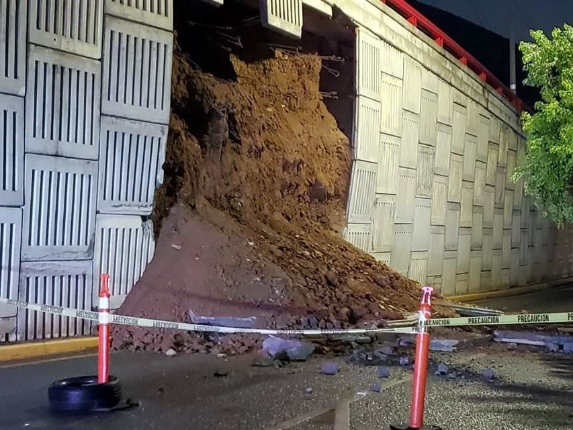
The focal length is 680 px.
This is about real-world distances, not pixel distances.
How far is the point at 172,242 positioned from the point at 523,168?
31.9 feet

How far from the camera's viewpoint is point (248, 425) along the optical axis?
552 centimetres

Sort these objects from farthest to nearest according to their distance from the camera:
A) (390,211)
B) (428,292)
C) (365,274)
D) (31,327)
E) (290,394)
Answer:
(390,211) > (365,274) > (31,327) > (290,394) > (428,292)

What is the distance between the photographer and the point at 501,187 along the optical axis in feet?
72.1

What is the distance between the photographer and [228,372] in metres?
7.51

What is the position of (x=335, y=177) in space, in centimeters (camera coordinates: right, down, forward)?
(105, -80, 1464)

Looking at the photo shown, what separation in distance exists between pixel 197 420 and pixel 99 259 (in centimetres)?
426

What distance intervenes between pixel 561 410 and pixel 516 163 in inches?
692

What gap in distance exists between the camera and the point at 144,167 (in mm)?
10021

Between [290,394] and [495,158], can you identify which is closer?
[290,394]

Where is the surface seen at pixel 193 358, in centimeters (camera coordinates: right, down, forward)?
(-114, 175, 832)

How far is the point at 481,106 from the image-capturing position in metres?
20.3

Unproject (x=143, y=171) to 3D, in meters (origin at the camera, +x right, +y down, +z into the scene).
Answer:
(-2.10, -0.64, 10.01)

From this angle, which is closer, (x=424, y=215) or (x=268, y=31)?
(x=268, y=31)

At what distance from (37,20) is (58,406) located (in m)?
5.00

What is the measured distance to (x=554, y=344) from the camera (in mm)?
10232

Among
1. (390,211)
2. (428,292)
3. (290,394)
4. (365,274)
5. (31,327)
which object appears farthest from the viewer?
(390,211)

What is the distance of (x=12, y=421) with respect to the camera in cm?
549

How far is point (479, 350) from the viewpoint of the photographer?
988cm

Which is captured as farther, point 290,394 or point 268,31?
point 268,31

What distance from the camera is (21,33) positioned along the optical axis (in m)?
8.34

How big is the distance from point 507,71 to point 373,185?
1087 inches

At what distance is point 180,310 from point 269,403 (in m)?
3.43
